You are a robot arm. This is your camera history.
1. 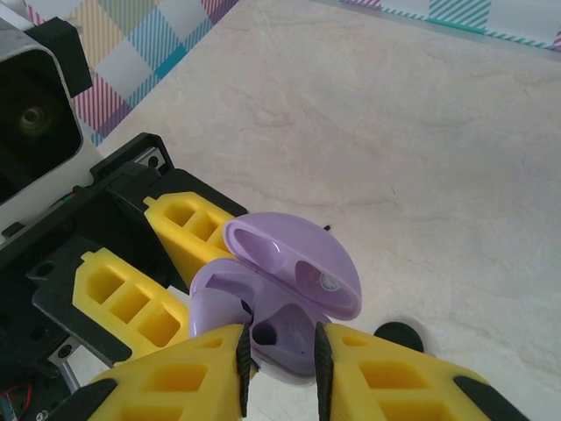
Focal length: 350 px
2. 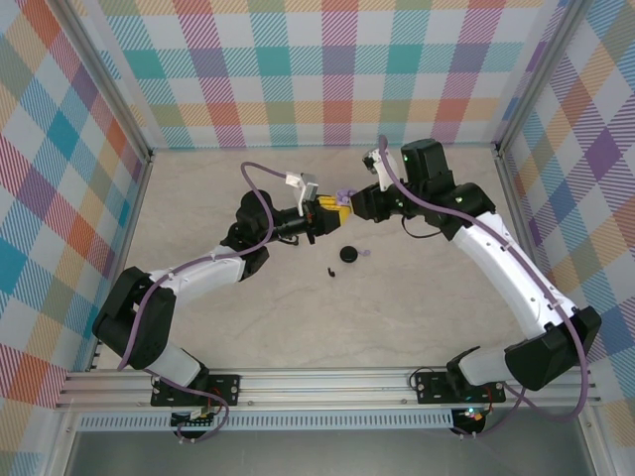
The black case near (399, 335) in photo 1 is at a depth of 33.7 cm.
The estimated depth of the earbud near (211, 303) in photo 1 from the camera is 9.6 cm.
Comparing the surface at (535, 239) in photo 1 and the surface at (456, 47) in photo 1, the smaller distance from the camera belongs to the surface at (535, 239) in photo 1.
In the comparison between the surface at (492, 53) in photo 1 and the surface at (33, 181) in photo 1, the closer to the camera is the surface at (33, 181) in photo 1.
